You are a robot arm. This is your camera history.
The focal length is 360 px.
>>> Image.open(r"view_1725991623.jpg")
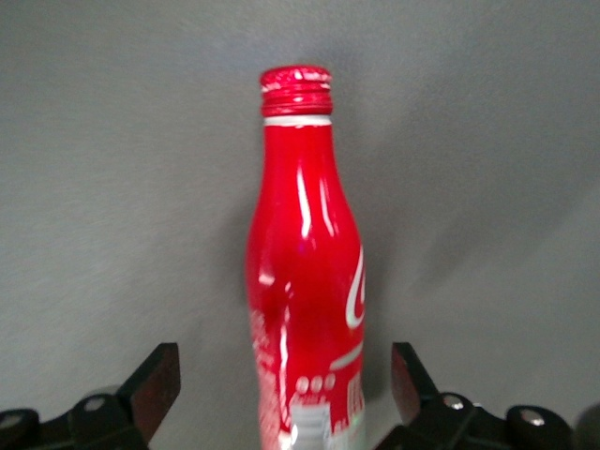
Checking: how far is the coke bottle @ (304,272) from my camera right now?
0.127 meters
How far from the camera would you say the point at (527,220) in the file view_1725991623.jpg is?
0.178 meters
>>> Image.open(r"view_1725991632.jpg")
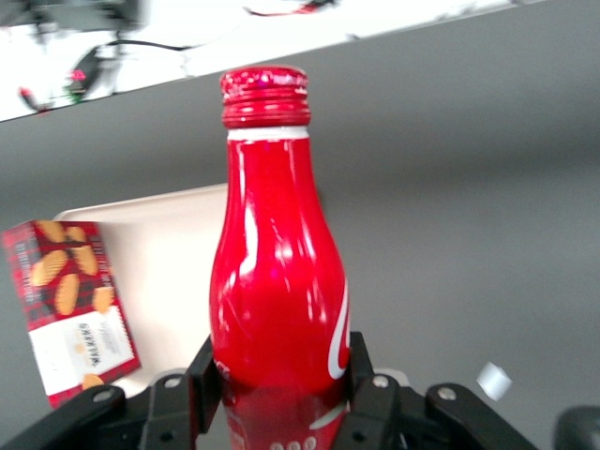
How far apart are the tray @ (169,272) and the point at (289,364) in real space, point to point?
0.411 meters
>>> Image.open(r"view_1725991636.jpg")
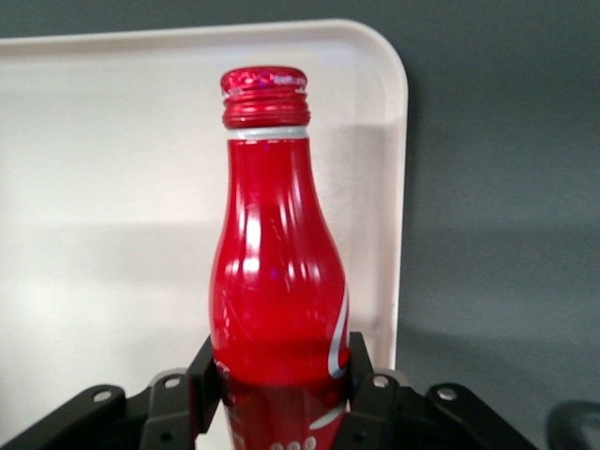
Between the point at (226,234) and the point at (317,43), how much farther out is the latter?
0.070 meters
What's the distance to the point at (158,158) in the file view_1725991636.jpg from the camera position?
0.205 meters
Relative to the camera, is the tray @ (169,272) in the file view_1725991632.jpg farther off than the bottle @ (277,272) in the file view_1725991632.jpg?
Yes
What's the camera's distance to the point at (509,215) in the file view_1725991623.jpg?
0.176 meters
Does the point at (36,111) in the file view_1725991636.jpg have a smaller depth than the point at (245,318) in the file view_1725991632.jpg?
No
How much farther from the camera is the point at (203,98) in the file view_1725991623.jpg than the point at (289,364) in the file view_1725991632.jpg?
0.040 meters
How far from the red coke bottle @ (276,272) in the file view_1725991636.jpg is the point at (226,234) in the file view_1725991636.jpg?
0.021 meters
